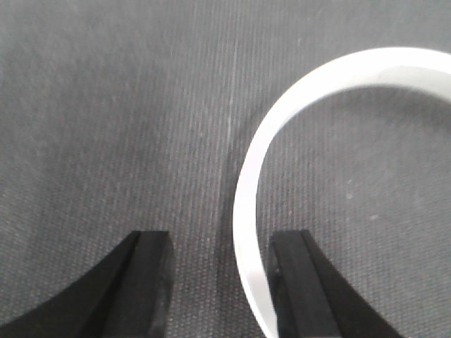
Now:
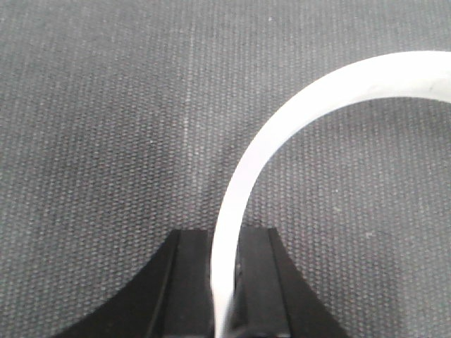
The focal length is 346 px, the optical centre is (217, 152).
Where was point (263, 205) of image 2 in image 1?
[289, 191]
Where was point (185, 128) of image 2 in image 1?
[229, 126]
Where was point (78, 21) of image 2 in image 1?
[143, 34]
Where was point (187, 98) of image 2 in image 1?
[231, 101]
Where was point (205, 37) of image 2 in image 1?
[246, 52]
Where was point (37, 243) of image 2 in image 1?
[113, 210]
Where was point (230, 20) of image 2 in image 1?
[267, 38]
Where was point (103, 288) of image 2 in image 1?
hidden
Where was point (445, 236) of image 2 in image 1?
[435, 222]
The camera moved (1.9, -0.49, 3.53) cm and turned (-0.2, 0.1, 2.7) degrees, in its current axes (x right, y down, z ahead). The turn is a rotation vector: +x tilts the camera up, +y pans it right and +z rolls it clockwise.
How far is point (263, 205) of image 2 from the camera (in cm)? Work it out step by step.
Match in image 1: (289, 191)
Lens distortion: small
Corrected for the turn = (289, 191) rotated by (0.2, -0.1, -2.7) degrees = (290, 186)
Parallax in x = 290 − 263 = 27 px
Pixels from centre = 290 − 217 = 73 px
Depth = (focal length × move right − pixels from centre × move ahead) ÷ parallax = (346 × 1.9 − 73 × 3.53) ÷ 27 = (657.4 − 257.69) ÷ 27 = 399.71 ÷ 27 = 14.8 cm
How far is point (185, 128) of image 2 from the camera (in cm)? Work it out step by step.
Match in image 1: (229, 126)
Lens distortion: small
Corrected for the turn = (229, 126) rotated by (0.2, -0.1, -2.7) degrees = (227, 124)
Parallax in x = 227 − 185 = 42 px
Pixels from centre = 227 − 217 = 10 px
Depth = (focal length × move right − pixels from centre × move ahead) ÷ parallax = (346 × 1.9 − 10 × 3.53) ÷ 42 = (657.4 − 35.3) ÷ 42 = 622.1 ÷ 42 = 14.8 cm
